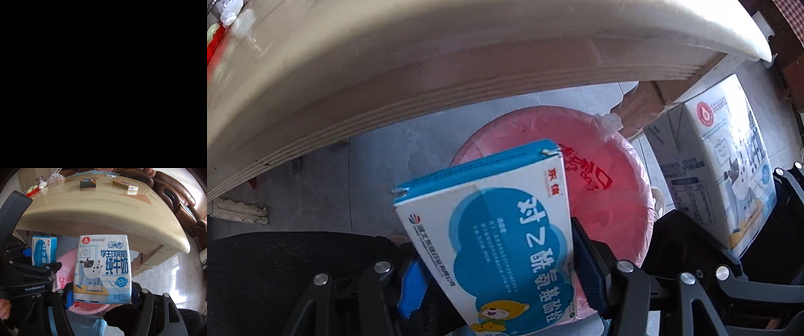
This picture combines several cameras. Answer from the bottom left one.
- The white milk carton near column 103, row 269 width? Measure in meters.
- It measures about 0.06 m.
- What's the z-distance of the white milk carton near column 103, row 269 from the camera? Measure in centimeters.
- About 8 cm from the camera.
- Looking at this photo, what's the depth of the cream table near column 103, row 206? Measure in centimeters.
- It's roughly 13 cm from the lens.
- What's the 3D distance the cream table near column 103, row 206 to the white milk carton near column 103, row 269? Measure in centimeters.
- 12 cm
